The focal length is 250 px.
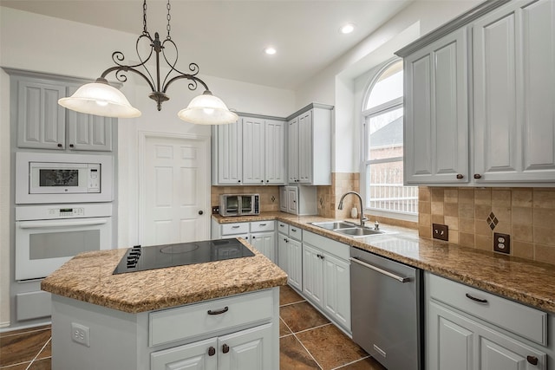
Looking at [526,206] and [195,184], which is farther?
[195,184]

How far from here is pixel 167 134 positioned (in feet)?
11.3

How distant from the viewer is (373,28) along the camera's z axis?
259 cm

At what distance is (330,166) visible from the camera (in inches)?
132

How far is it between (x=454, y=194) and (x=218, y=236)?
8.57 feet

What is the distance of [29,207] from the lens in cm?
240

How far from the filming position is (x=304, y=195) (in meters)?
3.61

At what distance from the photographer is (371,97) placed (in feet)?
10.4

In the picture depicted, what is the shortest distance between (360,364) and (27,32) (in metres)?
4.24

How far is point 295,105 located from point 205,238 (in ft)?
8.69

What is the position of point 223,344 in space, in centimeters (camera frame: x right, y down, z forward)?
(-26, 75, 118)

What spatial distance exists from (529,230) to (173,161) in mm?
3719

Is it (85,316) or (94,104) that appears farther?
(94,104)

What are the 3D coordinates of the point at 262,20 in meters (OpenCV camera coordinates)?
(-0.15, -1.63, 2.47)

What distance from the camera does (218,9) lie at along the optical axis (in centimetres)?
230

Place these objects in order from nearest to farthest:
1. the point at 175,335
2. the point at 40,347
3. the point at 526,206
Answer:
the point at 175,335 → the point at 526,206 → the point at 40,347

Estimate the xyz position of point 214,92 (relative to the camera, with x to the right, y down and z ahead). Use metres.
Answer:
(-0.94, -1.39, 3.73)

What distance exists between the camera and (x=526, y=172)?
51.7 inches

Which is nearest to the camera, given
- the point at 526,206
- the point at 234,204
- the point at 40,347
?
the point at 526,206

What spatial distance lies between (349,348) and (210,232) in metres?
2.40

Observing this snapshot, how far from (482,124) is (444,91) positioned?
354 millimetres

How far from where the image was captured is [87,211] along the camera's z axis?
2600 millimetres

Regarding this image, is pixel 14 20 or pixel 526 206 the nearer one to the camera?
pixel 526 206
